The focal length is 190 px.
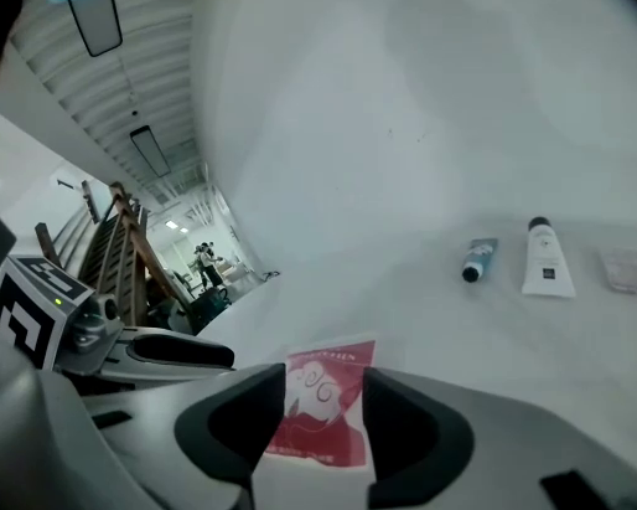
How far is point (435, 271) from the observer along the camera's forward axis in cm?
21.3

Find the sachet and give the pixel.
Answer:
(325,416)

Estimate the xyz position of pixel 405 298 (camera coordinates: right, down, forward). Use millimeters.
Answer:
(100, 49, 197)

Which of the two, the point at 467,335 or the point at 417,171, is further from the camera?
the point at 417,171

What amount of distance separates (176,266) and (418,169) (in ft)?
12.10

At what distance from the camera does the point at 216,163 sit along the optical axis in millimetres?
1694

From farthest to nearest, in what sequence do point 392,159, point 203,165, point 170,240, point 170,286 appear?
point 170,240 → point 203,165 → point 170,286 → point 392,159

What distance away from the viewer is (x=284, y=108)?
1.742ft

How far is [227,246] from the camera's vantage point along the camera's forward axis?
10.928 feet

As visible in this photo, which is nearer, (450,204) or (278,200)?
(450,204)

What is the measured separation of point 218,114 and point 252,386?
1545 mm

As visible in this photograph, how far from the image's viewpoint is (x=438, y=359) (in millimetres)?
115

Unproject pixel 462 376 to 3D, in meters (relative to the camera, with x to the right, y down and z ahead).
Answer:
(0.100, 0.082, 0.093)

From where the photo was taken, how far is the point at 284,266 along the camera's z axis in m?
1.42

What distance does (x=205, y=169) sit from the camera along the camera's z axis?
2.45 m

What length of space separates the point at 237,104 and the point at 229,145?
1.355 feet

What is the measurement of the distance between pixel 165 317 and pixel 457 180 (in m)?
1.99

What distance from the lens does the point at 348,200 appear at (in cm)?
53.1
